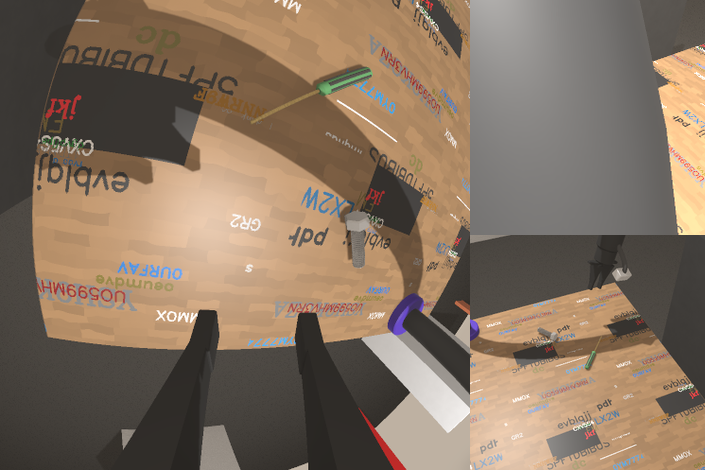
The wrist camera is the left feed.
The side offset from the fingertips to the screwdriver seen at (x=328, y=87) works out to 5.9 cm to the right.
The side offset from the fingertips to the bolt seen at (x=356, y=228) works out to 10.1 cm to the right.
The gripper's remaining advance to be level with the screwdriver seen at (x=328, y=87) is 14.8 cm.
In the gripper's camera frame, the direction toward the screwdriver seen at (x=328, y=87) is up.
